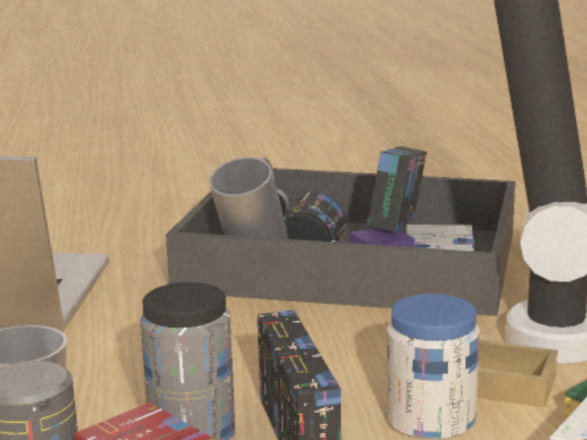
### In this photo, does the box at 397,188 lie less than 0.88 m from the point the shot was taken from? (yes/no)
No

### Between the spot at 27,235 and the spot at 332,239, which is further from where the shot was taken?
The spot at 332,239

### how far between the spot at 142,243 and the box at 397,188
0.39 m

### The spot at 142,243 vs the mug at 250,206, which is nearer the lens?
The mug at 250,206

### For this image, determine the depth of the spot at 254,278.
1.36 m

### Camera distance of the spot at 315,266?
1.33 m

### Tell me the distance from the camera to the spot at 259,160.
1.38 m

